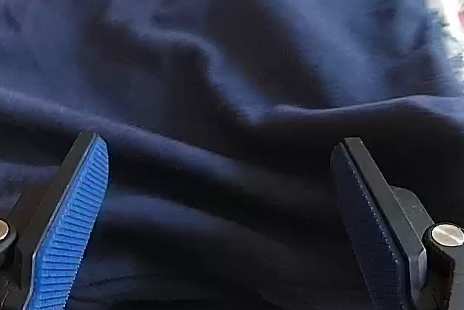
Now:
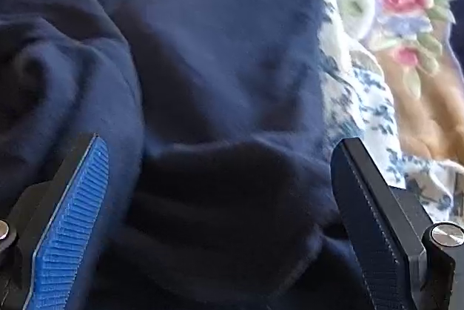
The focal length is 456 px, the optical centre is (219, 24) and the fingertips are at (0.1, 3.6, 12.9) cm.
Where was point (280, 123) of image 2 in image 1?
[412, 83]
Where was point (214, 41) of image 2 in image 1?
out of view
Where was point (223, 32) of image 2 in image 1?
out of view
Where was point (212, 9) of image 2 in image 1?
out of view
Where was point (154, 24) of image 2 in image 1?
out of view
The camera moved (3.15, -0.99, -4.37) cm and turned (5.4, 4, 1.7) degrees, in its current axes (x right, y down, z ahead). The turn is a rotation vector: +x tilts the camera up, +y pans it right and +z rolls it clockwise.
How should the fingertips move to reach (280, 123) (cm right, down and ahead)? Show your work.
In image 1: (412, 83)
Lens distortion: too large to triangulate
Depth ≈ 19.9 cm
Right of the camera = (x - centre x) * depth / focal length = (280 - 219) * 19.9 / 456 = 2.7 cm
Down from the camera = (y - centre y) * depth / focal length = (123 - 24) * 19.9 / 456 = 4.3 cm
From the fingertips = (right, down, depth) - fingertips = (2.7, 4.3, 19.9) - (0.1, 3.6, 12.9) = (2.6, 0.7, 7.0) cm
Is that point where the fingertips would close? no
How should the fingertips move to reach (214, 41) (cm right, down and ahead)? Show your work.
In image 1: out of view, so can't triangulate
Depth ≈ 25.9 cm
Right of the camera = (x - centre x) * depth / focal length = (214 - 219) * 25.9 / 456 = -0.3 cm
Down from the camera = (y - centre y) * depth / focal length = (41 - 24) * 25.9 / 456 = 1.0 cm
From the fingertips = (right, down, depth) - fingertips = (-0.3, 1.0, 25.9) - (0.1, 3.6, 12.9) = (-0.4, -2.6, 13.0) cm
Is that point where the fingertips would close? no
